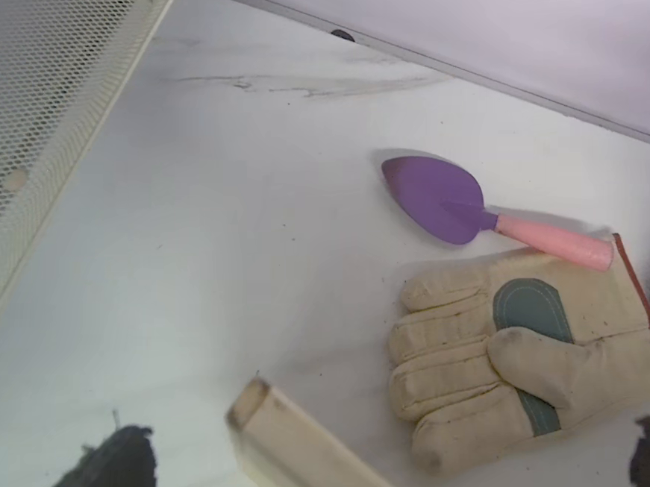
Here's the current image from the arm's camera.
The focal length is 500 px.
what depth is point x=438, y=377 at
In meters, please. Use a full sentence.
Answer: In camera coordinates, point x=438, y=377 has a depth of 0.373 m.
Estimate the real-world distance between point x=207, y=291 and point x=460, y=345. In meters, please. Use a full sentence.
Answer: A straight line from point x=207, y=291 to point x=460, y=345 would be 0.193 m long.
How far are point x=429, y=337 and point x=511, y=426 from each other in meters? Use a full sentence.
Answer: The vector from point x=429, y=337 to point x=511, y=426 has a length of 0.083 m.
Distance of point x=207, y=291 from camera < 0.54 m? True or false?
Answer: True.
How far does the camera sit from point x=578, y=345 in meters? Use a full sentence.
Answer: Judging by eye, point x=578, y=345 is 0.391 m from the camera.
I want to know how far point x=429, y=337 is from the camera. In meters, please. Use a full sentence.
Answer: The scene depth at point x=429, y=337 is 0.385 m.
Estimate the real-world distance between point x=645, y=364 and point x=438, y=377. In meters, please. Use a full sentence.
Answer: A straight line from point x=645, y=364 to point x=438, y=377 would be 0.184 m long.
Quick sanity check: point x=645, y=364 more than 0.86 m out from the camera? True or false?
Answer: False.
